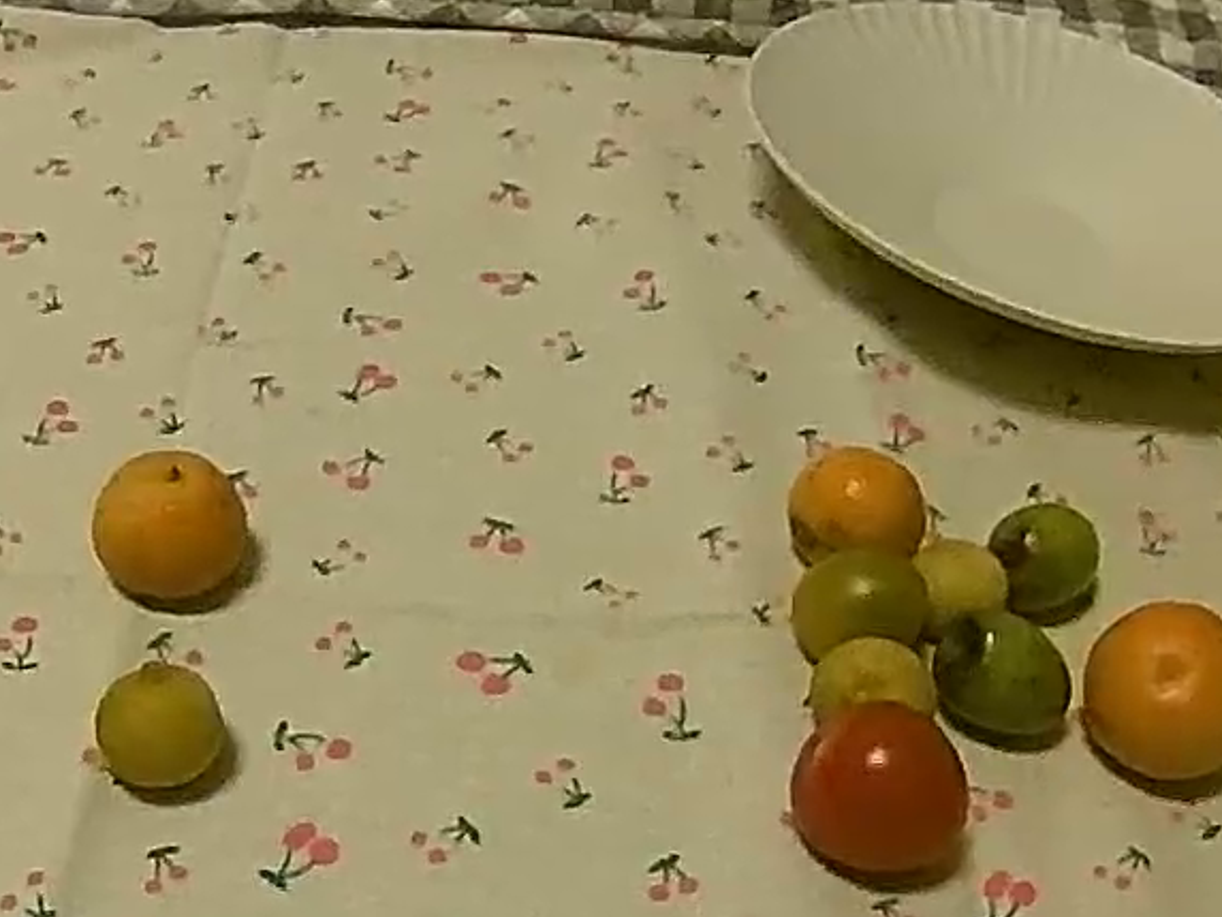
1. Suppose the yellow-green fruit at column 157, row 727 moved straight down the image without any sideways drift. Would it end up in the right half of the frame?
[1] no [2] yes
[1] no
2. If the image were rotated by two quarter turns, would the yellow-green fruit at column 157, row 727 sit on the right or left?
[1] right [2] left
[1] right
